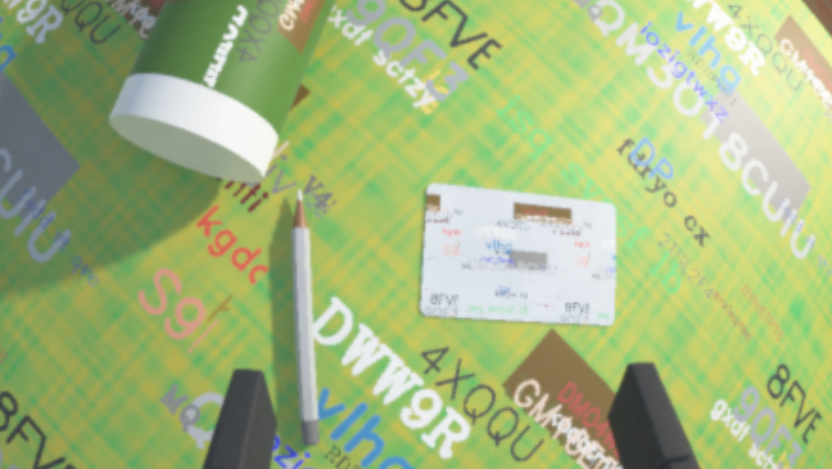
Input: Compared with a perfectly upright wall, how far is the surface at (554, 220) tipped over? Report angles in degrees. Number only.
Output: 90
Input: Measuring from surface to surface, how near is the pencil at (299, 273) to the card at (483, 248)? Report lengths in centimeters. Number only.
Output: 4.3
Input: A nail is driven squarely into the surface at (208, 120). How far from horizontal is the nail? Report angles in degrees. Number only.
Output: 64
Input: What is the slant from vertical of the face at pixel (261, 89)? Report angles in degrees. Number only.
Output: 39
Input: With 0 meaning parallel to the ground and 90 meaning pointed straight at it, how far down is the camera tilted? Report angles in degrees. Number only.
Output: 77
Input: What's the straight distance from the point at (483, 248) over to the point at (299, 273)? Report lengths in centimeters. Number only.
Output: 7.5
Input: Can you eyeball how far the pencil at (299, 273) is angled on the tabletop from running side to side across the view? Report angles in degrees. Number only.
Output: 87
